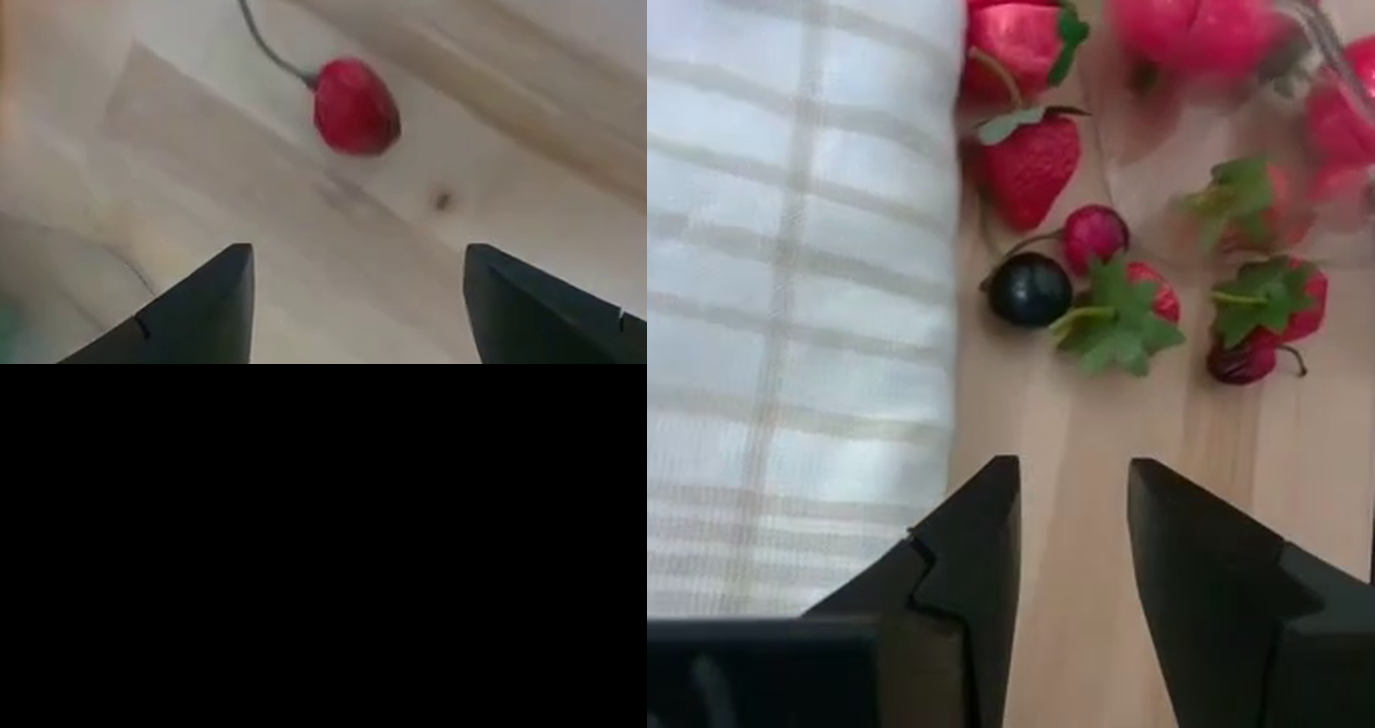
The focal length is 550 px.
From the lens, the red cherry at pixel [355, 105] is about 0.126 m away.
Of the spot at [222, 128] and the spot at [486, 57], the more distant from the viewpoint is the spot at [222, 128].
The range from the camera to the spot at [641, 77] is 0.123 m.
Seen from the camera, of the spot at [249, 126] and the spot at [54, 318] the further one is the spot at [54, 318].
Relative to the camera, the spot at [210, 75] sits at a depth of 0.150 m.
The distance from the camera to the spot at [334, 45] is 0.139 m.
